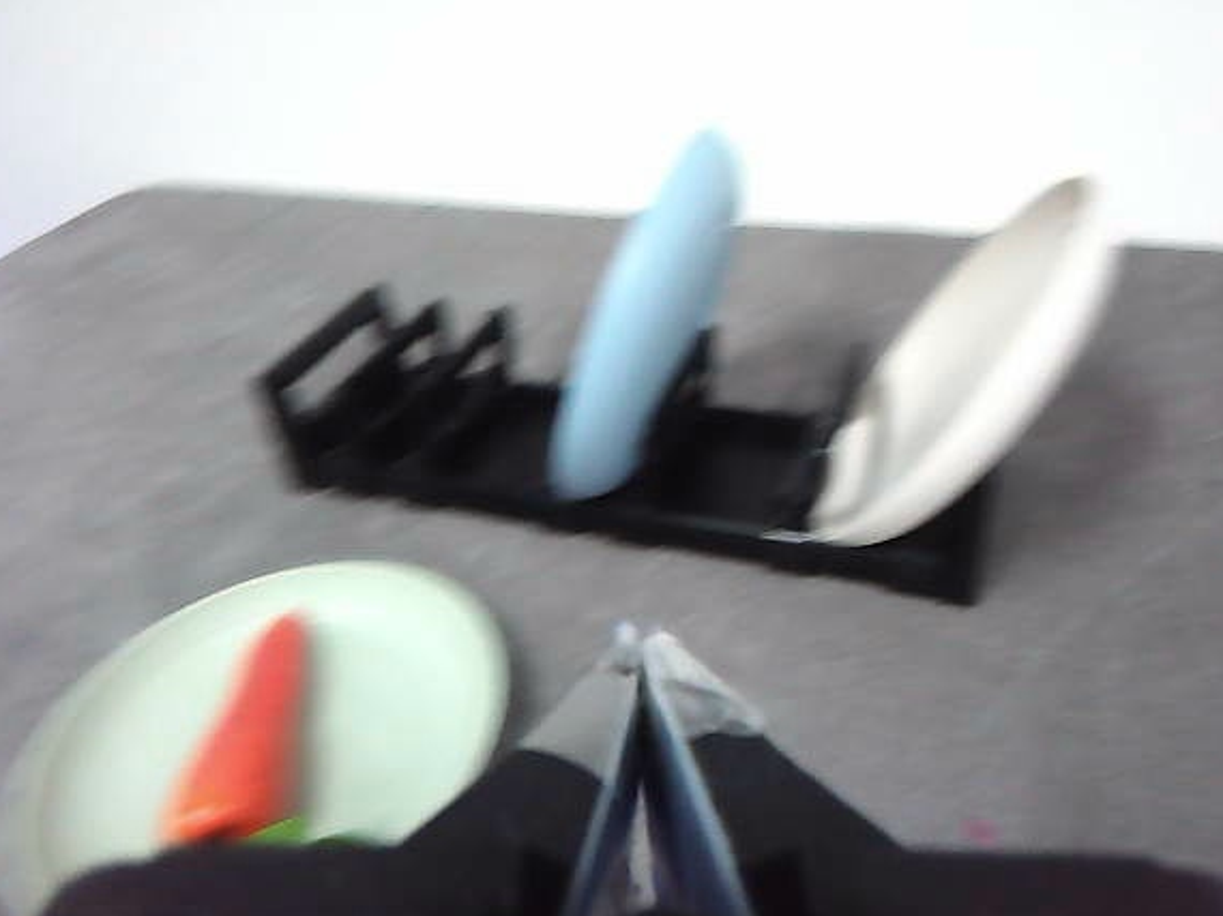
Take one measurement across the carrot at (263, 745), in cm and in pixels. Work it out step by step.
True size ≈ 3.7 cm
Endpoints: (217, 719), (295, 763)
Apparent size = sqrt((295 - 217)^2 + (763 - 719)^2) = 90 px
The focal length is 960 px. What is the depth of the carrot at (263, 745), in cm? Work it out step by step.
Depth = focal length * true size / apparent size = 960 * 3.7 / 90 = 39.5 cm
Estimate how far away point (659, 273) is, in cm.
41.0
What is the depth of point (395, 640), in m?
0.473
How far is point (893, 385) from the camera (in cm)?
53.5
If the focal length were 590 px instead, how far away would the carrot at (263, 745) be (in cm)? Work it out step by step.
Depth = focal length * true size / apparent size = 590 * 3.7 / 90 = 24.3 cm
